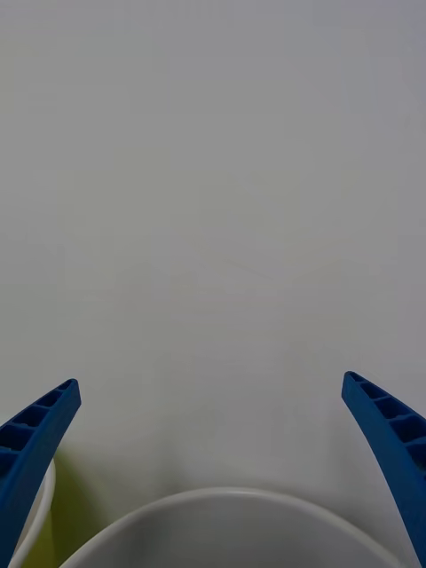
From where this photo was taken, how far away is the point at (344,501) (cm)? 20.3
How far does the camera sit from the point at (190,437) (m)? 0.225
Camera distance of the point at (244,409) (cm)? 20.6
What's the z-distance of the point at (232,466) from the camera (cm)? 22.1
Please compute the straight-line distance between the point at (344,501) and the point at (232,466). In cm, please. 6.9
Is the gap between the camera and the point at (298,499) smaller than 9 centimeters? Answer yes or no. no
